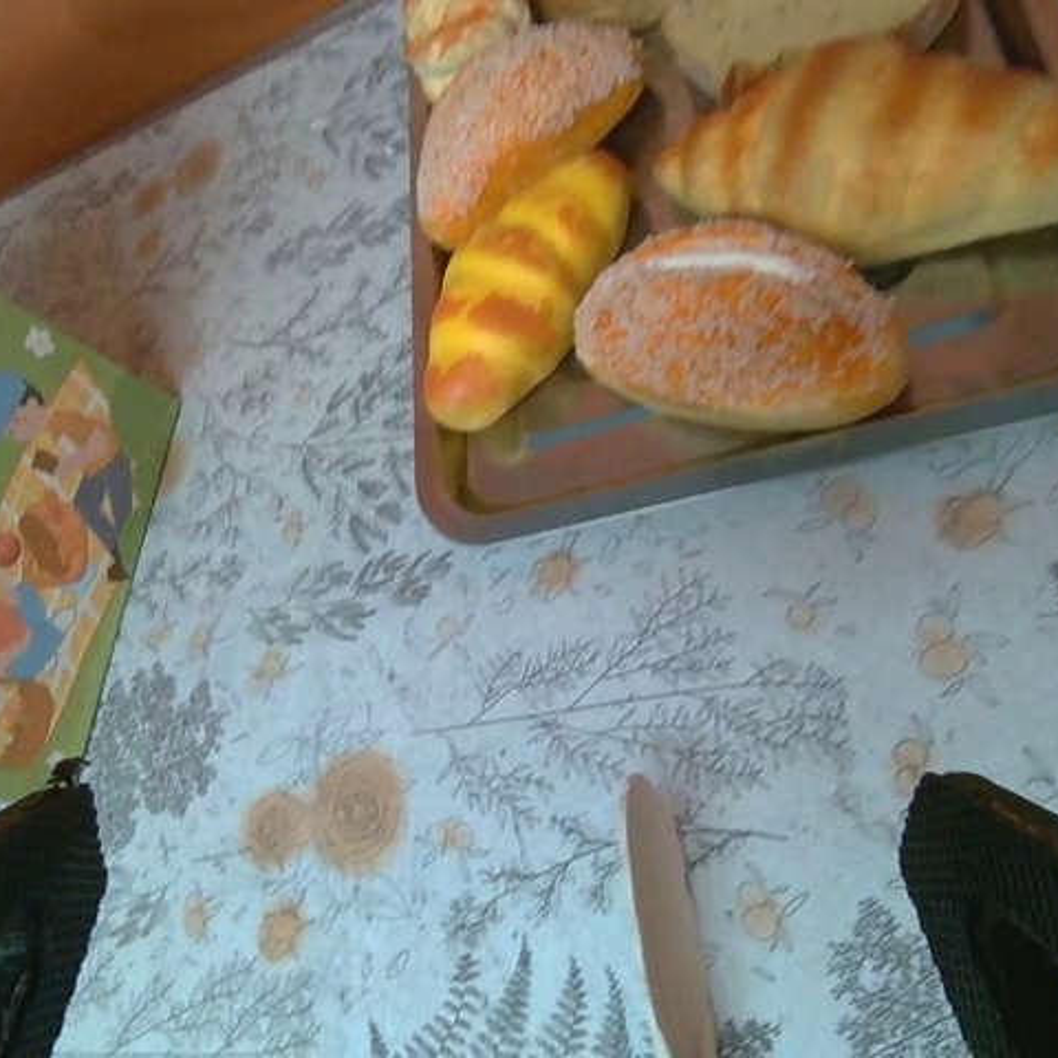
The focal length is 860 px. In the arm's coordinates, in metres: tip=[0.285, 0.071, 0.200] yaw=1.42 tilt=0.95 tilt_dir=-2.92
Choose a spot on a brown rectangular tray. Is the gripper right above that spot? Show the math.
Brown rectangular tray: pixel (1045, 320)
Spot straight below the gripper: (803, 862)
Gap right in the picture ≈ 0.098 m
Gap up in the picture ≈ 0.156 m
Picture right, in the arm's axes = (cos(yaw), sin(yaw)) = (cos(1.42), sin(1.42)) = (0.150, 0.989)
Picture up, in the arm's axes = (-sin(yaw), cos(yaw)) = (-0.989, 0.150)
Move = gap right × picture right + gap up × picture up = 0.098 × (0.150, 0.989) + 0.156 × (-0.989, 0.150) = (-0.140, 0.120) m
New position = tip + move = (0.285, 0.071) + (-0.140, 0.120) = (0.145, 0.191) m
Length of the move = √((-0.140)² + 0.120²) = 0.184 m
Lined up (within 0.02 m)? 0.184 ≥ 0.02, so no
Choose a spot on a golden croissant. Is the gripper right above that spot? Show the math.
Golden croissant: pixel (889, 153)
Spot straight below the gripper: (803, 862)
Gap right in the picture ≈ 0.065 m
Gap up in the picture ≈ 0.200 m
Picture right, in the arm's axes = (cos(yaw), sin(yaw)) = (cos(1.42), sin(1.42)) = (0.150, 0.989)
Picture up, in the arm's axes = (-sin(yaw), cos(yaw)) = (-0.989, 0.150)
Move = gap right × picture right + gap up × picture up = 0.065 × (0.150, 0.989) + 0.200 × (-0.989, 0.150) = (-0.188, 0.094) m
New position = tip + move = (0.285, 0.071) + (-0.188, 0.094) = (0.097, 0.165) m
Length of the move = √((-0.188)² + 0.094²) = 0.210 m
Lined up (within 0.02 m)? 0.210 ≥ 0.02, so no
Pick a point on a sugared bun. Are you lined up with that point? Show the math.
Sugared bun: pixel (732, 325)
Spot straight below the gripper: (803, 862)
Gap right in the picture ≈ 0.011 m, after correcting for the viewing angle (in raw pixels, the point is left of the landing spot)
Gap up in the picture ≈ 0.152 m
Picture right, in the arm's axes = (cos(yaw), sin(yaw)) = (cos(1.42), sin(1.42)) = (0.150, 0.989)
Picture up, in the arm's axes = (-sin(yaw), cos(yaw)) = (-0.989, 0.150)
Move = gap right × picture right + gap up × picture up = 0.011 × (0.150, 0.989) + 0.152 × (-0.989, 0.150) = (-0.149, 0.034) m
New position = tip + move = (0.285, 0.071) + (-0.149, 0.034) = (0.136, 0.105) m
Length of the move = √((-0.149)² + 0.034²) = 0.153 m
Lined up (within 0.02 m)? 0.153 ≥ 0.02, so no
